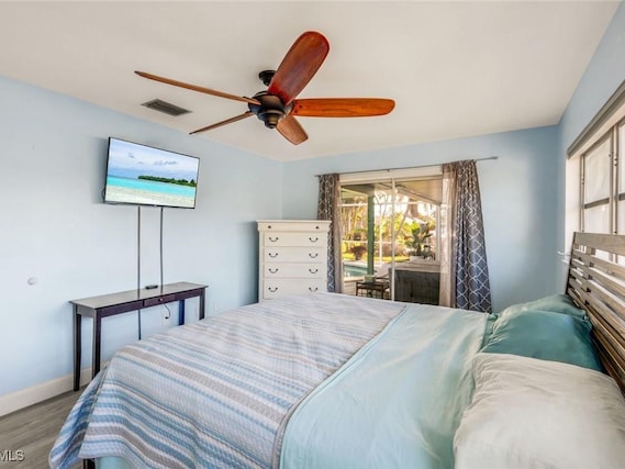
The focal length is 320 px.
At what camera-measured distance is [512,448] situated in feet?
2.52

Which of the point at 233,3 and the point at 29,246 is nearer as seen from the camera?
the point at 233,3

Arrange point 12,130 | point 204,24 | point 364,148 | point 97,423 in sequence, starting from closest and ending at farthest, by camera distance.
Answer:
point 97,423
point 204,24
point 12,130
point 364,148

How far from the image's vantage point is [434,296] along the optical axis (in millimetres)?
4127

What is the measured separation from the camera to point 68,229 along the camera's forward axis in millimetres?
2609

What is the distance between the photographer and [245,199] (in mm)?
4491

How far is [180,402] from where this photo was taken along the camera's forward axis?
1.22 meters

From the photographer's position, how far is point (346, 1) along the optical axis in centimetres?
157

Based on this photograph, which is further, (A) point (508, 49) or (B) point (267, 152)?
(B) point (267, 152)

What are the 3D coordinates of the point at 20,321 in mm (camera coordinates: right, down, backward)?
(-2232, 662, -2337)

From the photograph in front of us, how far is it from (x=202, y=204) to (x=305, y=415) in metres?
3.25

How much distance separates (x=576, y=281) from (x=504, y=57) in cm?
150

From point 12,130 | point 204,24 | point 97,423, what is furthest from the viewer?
point 12,130

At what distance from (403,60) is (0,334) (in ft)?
11.3

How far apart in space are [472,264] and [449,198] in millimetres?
818

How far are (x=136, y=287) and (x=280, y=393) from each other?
255 centimetres

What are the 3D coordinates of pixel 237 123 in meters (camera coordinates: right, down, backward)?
(-0.79, -1.16, -3.31)

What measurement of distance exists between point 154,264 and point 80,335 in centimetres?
91

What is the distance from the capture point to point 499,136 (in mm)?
3711

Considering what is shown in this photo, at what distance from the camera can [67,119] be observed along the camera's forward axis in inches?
102

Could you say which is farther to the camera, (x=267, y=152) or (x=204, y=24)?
(x=267, y=152)

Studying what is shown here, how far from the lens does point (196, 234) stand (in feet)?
12.3

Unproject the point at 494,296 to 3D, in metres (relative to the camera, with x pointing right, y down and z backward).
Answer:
(2.09, 0.71, -3.76)
